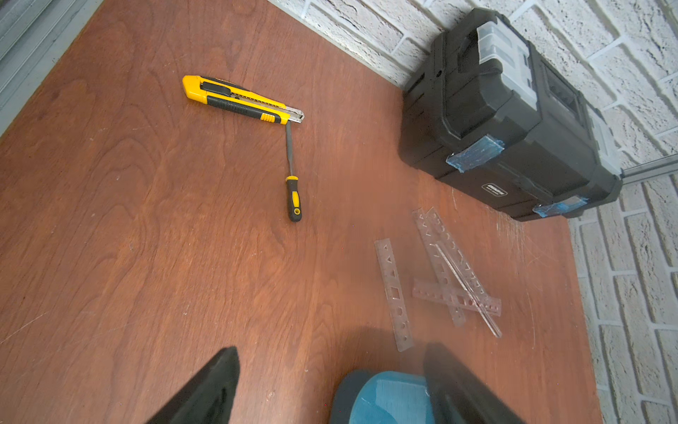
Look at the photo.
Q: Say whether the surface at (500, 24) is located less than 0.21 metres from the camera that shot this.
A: No.
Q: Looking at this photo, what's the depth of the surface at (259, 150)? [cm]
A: It's 33.8 centimetres away.
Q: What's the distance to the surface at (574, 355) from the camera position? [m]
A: The surface at (574, 355) sits about 0.561 metres away.
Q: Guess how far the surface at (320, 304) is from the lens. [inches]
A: Around 12.7 inches.
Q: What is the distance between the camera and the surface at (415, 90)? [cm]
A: 47.6 centimetres, roughly.
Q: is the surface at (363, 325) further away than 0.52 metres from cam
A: No.
